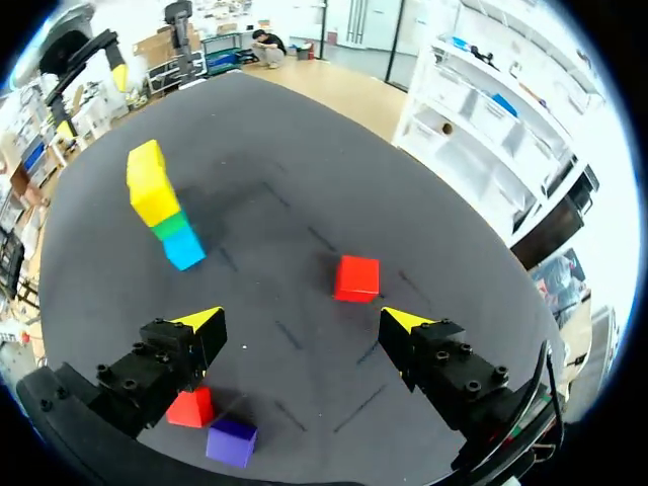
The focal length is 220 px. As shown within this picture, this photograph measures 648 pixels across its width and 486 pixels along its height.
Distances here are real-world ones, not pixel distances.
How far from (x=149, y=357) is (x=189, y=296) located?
0.450ft

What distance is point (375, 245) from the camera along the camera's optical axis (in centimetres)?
21.2

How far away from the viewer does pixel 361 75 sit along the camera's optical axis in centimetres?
272.6

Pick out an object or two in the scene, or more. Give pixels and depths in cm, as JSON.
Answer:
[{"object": "red cube", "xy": [357, 279], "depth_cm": 16.1}]

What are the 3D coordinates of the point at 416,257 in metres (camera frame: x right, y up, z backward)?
(0.112, -0.023, -0.206)

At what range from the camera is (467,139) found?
1.45 meters

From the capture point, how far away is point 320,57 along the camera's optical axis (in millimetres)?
3202

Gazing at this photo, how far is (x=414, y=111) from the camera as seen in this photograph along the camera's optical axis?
46.36 inches

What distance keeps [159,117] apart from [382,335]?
59.0 centimetres

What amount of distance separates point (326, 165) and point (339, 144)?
0.192 feet

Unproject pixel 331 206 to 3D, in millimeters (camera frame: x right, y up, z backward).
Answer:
(24, 33, -236)

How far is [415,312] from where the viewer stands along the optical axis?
17.6 cm

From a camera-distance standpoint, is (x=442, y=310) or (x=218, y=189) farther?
(x=218, y=189)

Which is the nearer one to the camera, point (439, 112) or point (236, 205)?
point (236, 205)

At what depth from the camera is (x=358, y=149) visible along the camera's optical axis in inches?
11.67

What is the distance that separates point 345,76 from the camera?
2.59 m

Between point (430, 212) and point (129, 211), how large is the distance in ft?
1.34

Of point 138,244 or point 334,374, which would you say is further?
point 138,244
